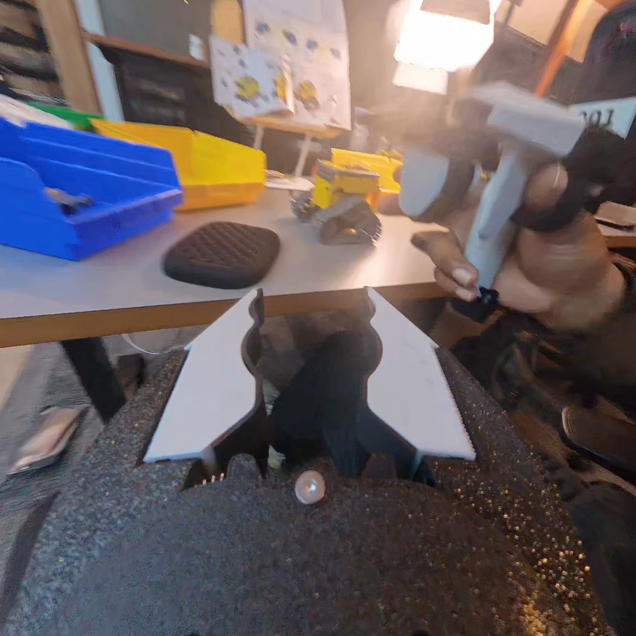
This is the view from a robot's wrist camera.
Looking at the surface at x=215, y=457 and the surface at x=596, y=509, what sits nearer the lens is the surface at x=215, y=457.
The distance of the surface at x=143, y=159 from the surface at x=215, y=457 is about 517 mm.
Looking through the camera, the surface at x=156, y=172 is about 424 mm away.
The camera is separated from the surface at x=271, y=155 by 1521 mm.
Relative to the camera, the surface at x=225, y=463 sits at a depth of 65 mm.
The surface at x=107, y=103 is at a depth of 2443 mm.
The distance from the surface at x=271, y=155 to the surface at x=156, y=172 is 1299 mm.
